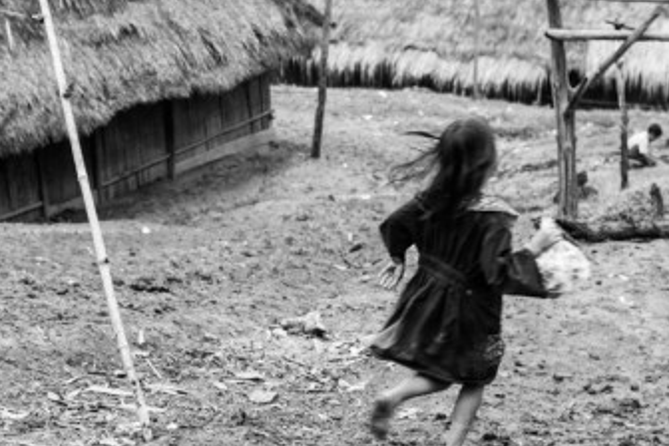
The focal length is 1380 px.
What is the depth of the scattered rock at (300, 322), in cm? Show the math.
Opposite edges: (281, 328), (322, 316)
Physical span: about 25.1 cm
Span in the image = sqrt((322 - 281)^2 + (328 - 316)^2) = 43 px
Distance from the camera = focal length * physical span / span in the image = 1380 * 25.1 / 43 = 805.5 cm
